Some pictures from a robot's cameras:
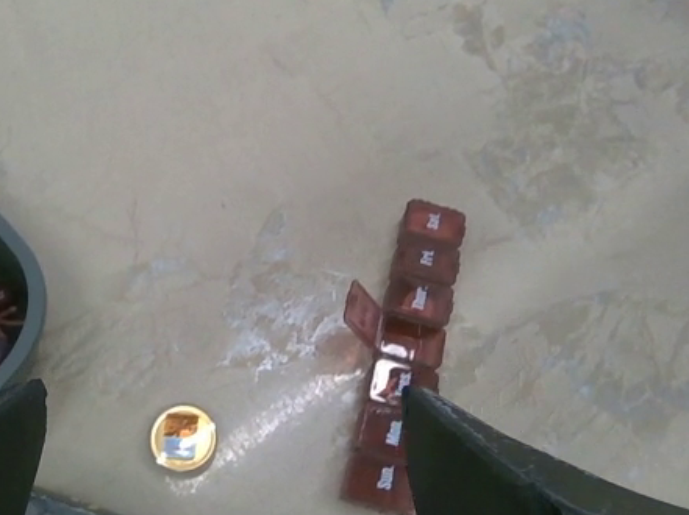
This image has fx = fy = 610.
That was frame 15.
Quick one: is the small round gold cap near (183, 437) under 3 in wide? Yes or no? yes
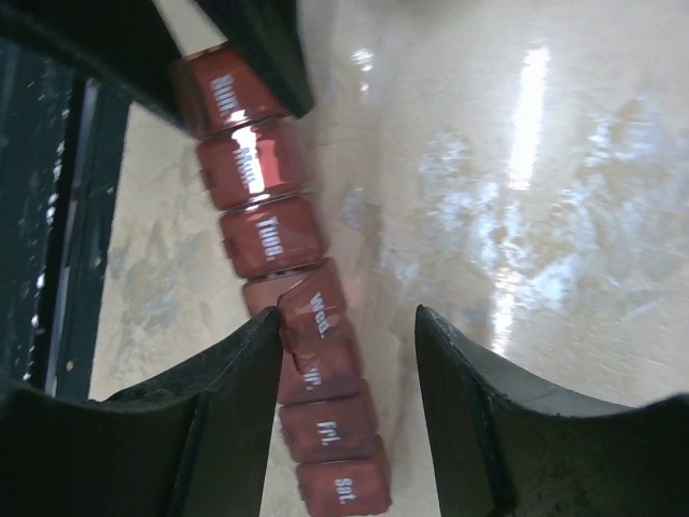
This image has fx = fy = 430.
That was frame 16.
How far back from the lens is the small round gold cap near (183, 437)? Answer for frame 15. The depth is 13.4 in.
